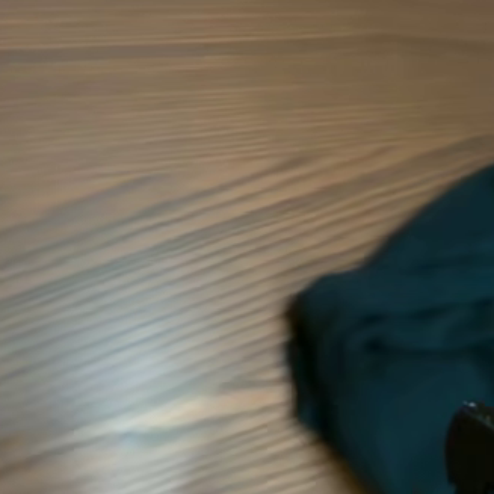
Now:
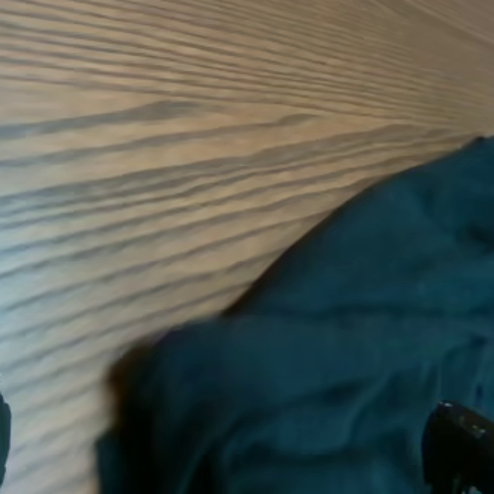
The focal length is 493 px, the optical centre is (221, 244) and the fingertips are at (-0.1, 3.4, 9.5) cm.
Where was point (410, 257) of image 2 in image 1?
[480, 226]
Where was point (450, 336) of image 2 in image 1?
out of view
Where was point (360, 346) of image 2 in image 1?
[437, 287]
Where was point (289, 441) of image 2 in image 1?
[396, 341]
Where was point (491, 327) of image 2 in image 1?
out of view
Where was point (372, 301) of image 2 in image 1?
[446, 259]
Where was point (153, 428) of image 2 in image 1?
[312, 334]
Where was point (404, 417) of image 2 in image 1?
[488, 336]
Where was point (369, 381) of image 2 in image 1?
[449, 308]
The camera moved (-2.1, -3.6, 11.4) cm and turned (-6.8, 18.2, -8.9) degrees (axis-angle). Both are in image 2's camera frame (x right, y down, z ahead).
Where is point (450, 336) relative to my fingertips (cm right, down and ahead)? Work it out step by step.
In image 1: out of view, so can't triangulate
Depth by eye ≈ 21.1 cm
Right of the camera = (x - centre x) × depth / focal length = (450 - 221) × 21.1 / 493 = 9.8 cm
Down from the camera = (y - centre y) × depth / focal length = (336 - 244) × 21.1 / 493 = 3.9 cm
From the fingertips = (right, down, depth) - fingertips = (9.8, 3.9, 21.1) - (-0.1, 3.4, 9.5) = (9.9, 0.5, 11.6) cm
If I closed now, would that point be between the fingertips? no
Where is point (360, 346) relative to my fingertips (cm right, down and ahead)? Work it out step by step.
In image 1: (437, 287)
Lens distortion: small
Corrected for the turn = (437, 287) rotated by (6.8, -18.2, 8.9) degrees = (264, 246)
Parallax in y = 246 - 346 = -100 px
Pixels from centre = 246 - 244 = 2 px
Depth = (focal length × move down - pixels from centre × move ahead) / parallax = (493 × (-3.6) - 2 × 11.4) / (-100) = (-1774.8 - 22.8) / (-100) = -1797.6 / (-100) = 18.0 cm
Right of the camera = (x - centre x) × depth / focal length = (360 - 221) × 18.0 / 493 = 5.1 cm
Down from the camera = (y - centre y) × depth / focal length = (346 - 244) × 18.0 / 493 = 3.7 cm
From the fingertips = (right, down, depth) - fingertips = (5.1, 3.7, 18.0) - (-0.1, 3.4, 9.5) = (5.2, 0.3, 8.5) cm
If I closed now, would that point be between the fingertips? no
